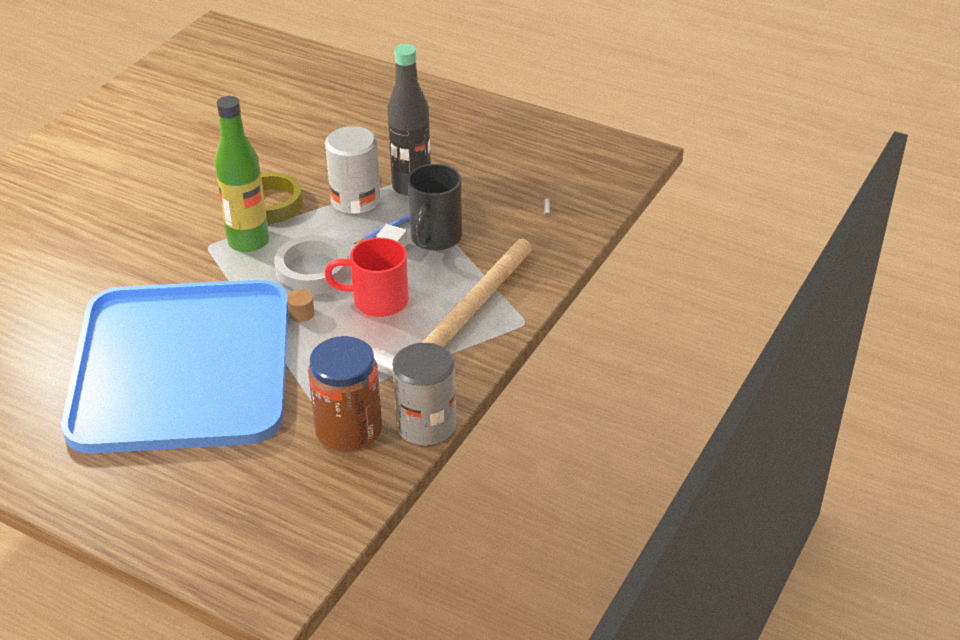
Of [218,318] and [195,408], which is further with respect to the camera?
[218,318]

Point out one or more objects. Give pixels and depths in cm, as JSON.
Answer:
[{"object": "bottle", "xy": [239, 182], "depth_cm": 189.4}]

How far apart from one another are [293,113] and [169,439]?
0.750m

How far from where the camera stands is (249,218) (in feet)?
6.354

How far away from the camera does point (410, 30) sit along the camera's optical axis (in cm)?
383.6

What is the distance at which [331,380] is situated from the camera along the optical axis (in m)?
1.601

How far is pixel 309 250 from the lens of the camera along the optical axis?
1.964m

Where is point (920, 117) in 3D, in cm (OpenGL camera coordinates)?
(110.9, 51.0, -348.9)

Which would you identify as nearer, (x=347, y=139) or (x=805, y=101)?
(x=347, y=139)

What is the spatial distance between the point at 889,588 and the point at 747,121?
1.459 meters

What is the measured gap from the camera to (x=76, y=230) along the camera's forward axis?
2015mm

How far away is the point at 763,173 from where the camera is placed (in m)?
3.311

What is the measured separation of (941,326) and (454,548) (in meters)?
1.166

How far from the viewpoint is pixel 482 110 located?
2249 millimetres

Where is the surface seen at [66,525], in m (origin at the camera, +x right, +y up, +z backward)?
(-0.476, -0.236, -1.595)

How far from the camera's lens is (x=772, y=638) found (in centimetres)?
230.6

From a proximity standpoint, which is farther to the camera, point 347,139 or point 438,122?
point 438,122

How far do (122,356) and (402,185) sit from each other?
500 mm
